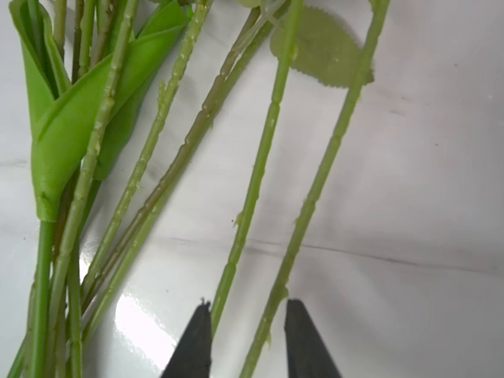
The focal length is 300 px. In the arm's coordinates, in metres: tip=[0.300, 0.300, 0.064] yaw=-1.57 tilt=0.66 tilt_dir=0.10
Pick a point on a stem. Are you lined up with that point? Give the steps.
Stem: pixel (227, 281)
Going straight down, the gripper lands at: (256, 289)
Offset right in the image ≈ -0.014 m
Offset up in the image ≈ 0.004 m
Image right, in the arm's axes = (cos(yaw), sin(yaw)) = (cos(-1.57), sin(-1.57)) = (0.001, -1.000)
Image up, in the arm's axes = (-sin(yaw), cos(yaw)) = (1.000, 0.001)
Move = offset right × image right + offset up × image up = -0.014 × (0.001, -1.000) + 0.004 × (1.000, 0.001) = (0.004, 0.014) m
Goal = tip + move = (0.300, 0.300) + (0.004, 0.014) = (0.304, 0.314) m
Distance to move = √(0.004² + 0.014²) = 0.015 m
Lined up (within 0.02 m)? 0.015 < 0.02, so yes
